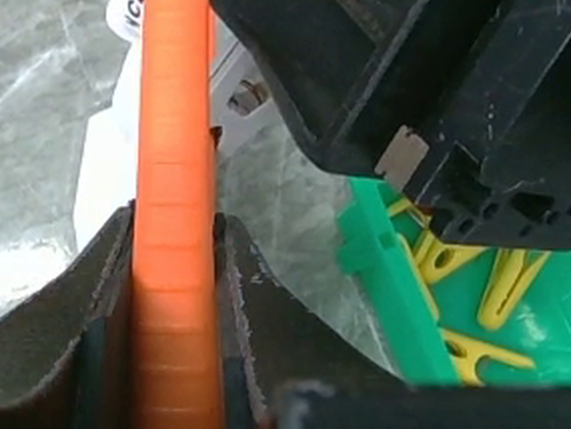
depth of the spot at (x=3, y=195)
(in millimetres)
Estimated at 411 millimetres.
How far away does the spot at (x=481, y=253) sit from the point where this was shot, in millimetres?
About 448 millimetres.
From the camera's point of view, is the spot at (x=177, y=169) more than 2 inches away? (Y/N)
Y
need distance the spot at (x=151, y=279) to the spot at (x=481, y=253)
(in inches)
That's roughly 14.2 inches.
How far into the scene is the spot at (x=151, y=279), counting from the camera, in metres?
The camera is 0.112 metres from the spot at (x=151, y=279).
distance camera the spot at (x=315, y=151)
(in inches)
5.4 inches from the camera.
